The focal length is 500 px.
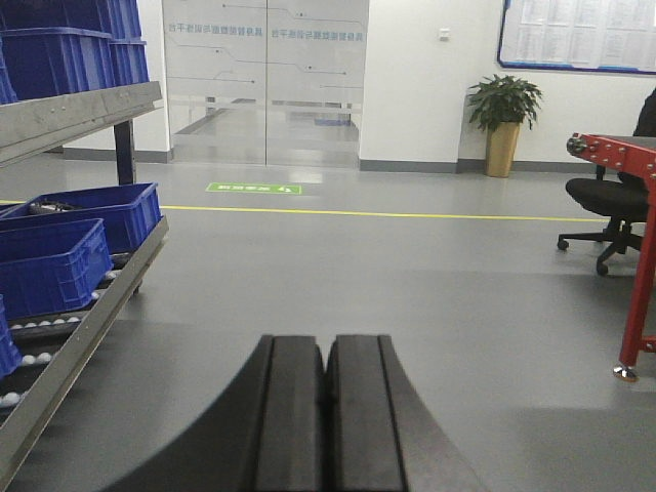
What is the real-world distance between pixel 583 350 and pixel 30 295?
1.875 m

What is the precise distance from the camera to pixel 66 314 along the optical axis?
4.340 ft

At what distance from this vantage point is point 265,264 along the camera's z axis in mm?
2528

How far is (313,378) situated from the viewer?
0.098 meters

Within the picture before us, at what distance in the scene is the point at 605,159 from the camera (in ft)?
6.244

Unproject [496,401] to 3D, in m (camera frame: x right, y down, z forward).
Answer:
(0.563, 0.564, 1.594)

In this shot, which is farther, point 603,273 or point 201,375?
point 603,273

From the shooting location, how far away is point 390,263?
2621 millimetres

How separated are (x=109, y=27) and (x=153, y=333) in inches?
42.03

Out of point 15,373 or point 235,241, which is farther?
point 235,241

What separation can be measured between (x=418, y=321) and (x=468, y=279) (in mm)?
559

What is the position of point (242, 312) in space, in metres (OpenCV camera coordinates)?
(-0.314, 0.365, 2.057)

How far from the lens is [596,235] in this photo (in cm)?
287.1

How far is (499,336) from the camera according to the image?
197.6cm

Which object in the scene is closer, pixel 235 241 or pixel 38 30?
pixel 38 30

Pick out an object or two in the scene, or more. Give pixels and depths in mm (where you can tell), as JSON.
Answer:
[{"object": "metal rack", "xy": [113, 308], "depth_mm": 1416}, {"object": "black office chair", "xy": [605, 195]}, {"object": "green floor marking", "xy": [253, 189], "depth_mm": 3992}]

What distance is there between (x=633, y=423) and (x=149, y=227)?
1730 millimetres

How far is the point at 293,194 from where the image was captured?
3.869m
